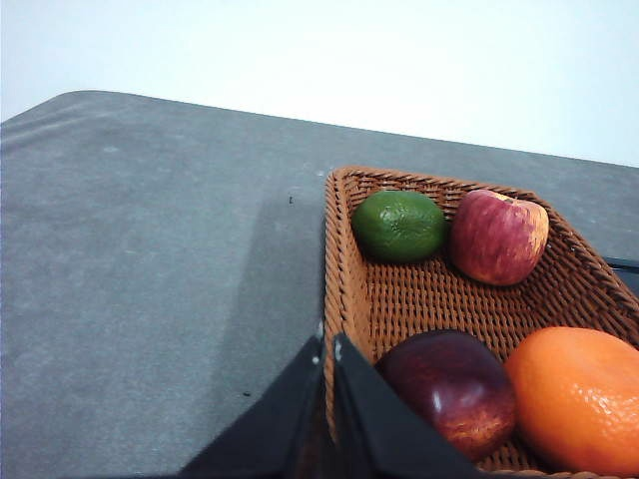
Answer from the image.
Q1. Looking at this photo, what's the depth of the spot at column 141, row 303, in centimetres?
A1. 30.8cm

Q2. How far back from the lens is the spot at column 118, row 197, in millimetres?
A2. 428mm

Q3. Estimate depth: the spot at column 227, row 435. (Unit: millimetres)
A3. 78mm

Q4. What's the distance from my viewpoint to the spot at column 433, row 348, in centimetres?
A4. 21.1cm

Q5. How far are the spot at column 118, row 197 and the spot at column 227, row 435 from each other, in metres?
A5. 0.401m

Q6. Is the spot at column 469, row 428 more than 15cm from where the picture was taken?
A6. yes

